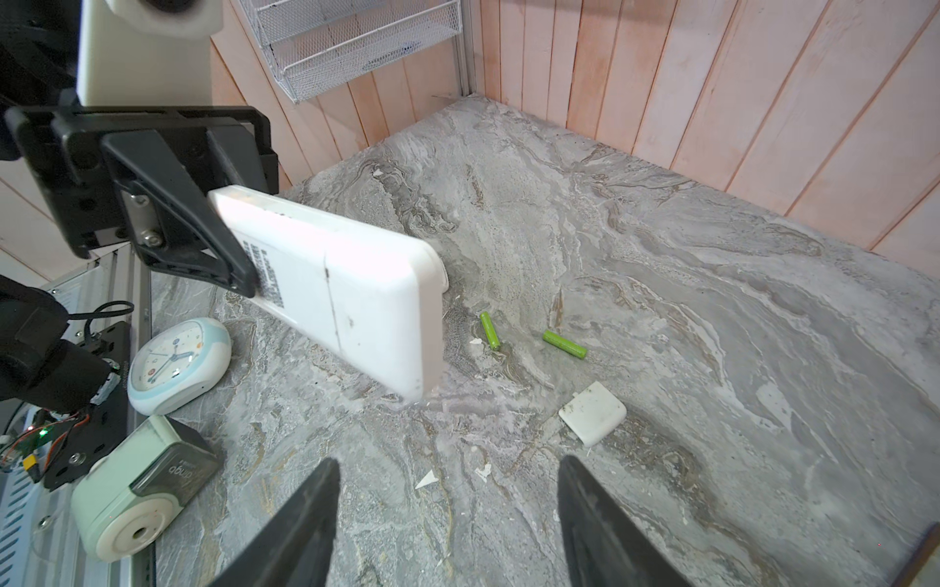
A time-of-flight sensor at the camera times light round trips. Which gives the shorter round trip: the green battery at (x=490, y=328) or the remote? Answer in JSON.
=> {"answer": "the remote"}
Switching sharp focus from the remote to the green battery at (x=490, y=328), should the focus distance move farther or nearer? Answer in JSON.
=> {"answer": "farther"}
Scanning the photo from the right edge inward, does the green battery at (x=490, y=328) show up later than the remote? Answer in JSON.
=> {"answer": "no"}
Nudge the remote a little leftward in the picture: are the green battery at (x=490, y=328) and the remote then further apart or closer together? Answer in JSON.
=> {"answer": "further apart"}
